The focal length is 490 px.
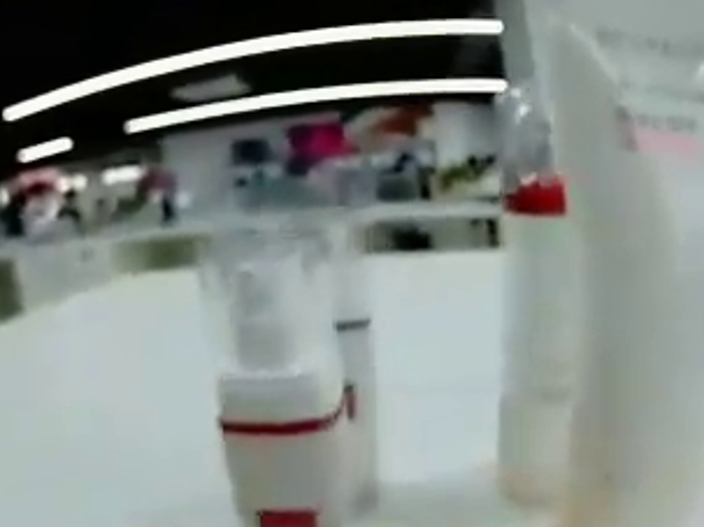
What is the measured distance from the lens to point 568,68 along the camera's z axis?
92 mm

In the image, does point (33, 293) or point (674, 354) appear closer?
point (674, 354)

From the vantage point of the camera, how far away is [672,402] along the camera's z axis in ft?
0.286

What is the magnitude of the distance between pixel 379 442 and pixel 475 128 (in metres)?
4.937

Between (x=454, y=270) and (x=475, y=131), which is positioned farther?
(x=475, y=131)

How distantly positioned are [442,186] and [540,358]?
458.0 centimetres

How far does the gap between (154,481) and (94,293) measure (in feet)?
2.238

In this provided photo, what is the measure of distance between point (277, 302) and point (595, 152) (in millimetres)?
76

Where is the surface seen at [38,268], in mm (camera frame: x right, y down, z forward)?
(-1811, -21, 2465)

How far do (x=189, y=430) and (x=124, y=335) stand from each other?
271 mm

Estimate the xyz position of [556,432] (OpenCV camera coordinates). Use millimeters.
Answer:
(82, 64, 175)

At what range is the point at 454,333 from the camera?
0.438 metres

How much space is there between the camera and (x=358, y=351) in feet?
0.602

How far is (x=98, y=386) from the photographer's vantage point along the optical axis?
0.348 m

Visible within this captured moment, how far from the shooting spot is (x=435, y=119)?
189.76 inches

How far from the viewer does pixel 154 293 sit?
0.740 metres

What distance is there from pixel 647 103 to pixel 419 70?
5041 millimetres

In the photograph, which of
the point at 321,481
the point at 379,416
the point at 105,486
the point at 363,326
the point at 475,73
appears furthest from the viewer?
the point at 475,73

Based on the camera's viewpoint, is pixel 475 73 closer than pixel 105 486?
No

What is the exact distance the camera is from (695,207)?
83 millimetres

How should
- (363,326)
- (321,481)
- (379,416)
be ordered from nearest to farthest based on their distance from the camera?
(321,481) → (363,326) → (379,416)

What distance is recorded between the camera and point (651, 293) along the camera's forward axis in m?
0.088

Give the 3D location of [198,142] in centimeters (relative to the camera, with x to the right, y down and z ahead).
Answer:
(-152.6, -126.5, 477.8)
